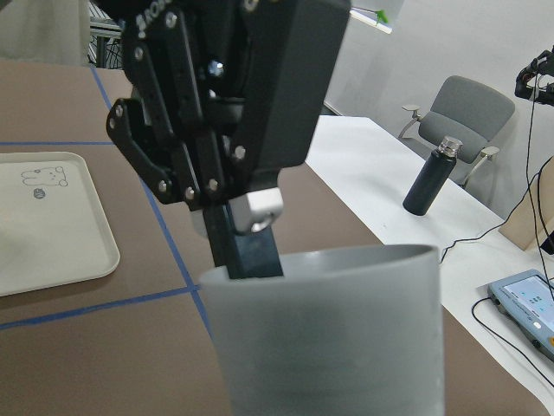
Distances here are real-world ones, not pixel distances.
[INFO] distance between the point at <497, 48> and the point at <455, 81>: 278 millimeters.
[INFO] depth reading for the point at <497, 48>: 2332 millimeters.
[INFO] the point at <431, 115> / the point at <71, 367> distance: 2499 millimeters.
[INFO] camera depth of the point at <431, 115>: 2503 millimeters.
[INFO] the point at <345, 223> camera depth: 809 millimeters.
